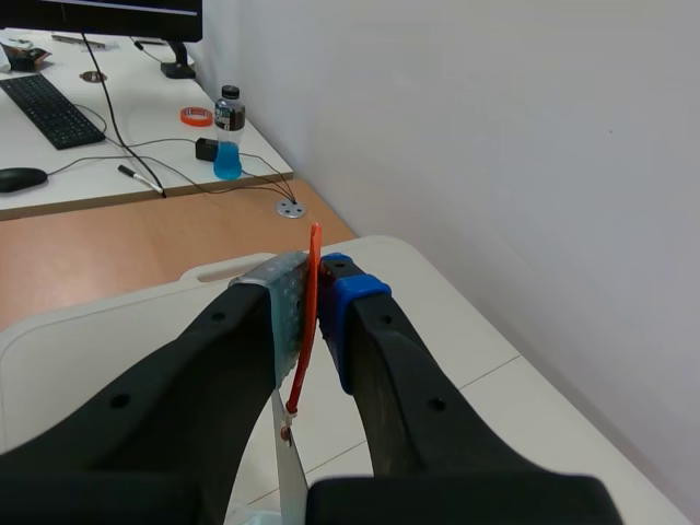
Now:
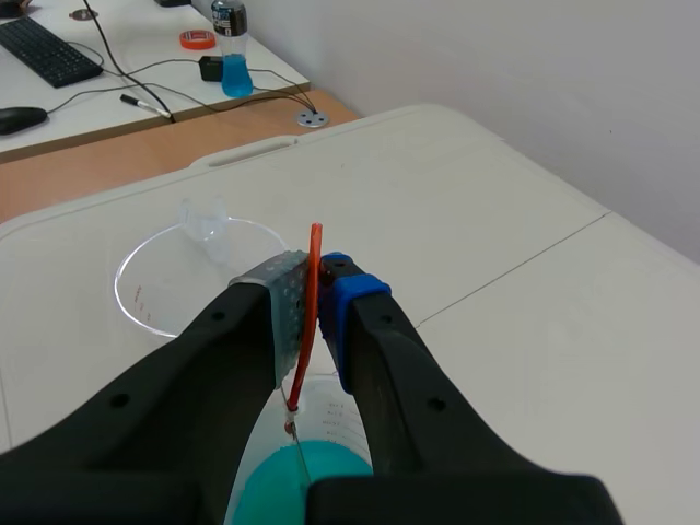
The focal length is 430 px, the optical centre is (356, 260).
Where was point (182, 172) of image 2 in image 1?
[176, 285]
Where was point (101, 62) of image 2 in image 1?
[104, 129]
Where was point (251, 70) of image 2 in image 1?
[241, 154]
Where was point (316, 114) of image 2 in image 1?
[295, 204]
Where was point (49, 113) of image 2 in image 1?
[49, 175]
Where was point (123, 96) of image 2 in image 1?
[120, 167]
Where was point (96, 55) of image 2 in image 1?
[101, 120]
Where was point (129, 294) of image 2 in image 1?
hidden
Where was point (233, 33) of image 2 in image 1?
[231, 128]
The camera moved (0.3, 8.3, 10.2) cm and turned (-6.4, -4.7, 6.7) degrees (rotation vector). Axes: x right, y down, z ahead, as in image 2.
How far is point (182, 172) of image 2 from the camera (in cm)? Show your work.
Same point in image 1: (176, 285)
Lens distortion: small
Without the rotation = (176, 285) rotated by (6.4, 4.7, -6.7) degrees = (218, 255)
Parallax in y = 255 - 172 = 83 px
Pixels from centre = 255 - 260 = -5 px
Depth = (focal length * move down - pixels from centre * move ahead) / parallax = (430 * 8.3 - (-5) * 10.2) / 83 = (3569 - (-51)) / 83 = 3620 / 83 = 43.6 cm
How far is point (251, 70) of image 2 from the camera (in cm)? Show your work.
Same point in image 1: (241, 154)
Lens distortion: small
Without the rotation = (241, 154) rotated by (6.4, 4.7, -6.7) degrees = (260, 117)
Parallax in y = 117 - 70 = 47 px
Pixels from centre = 117 - 260 = -143 px
Depth = (focal length * move down - pixels from centre * move ahead) / parallax = (430 * 8.3 - (-143) * 10.2) / 47 = (3569 - (-1458.6)) / 47 = 5027.6 / 47 = 107.0 cm
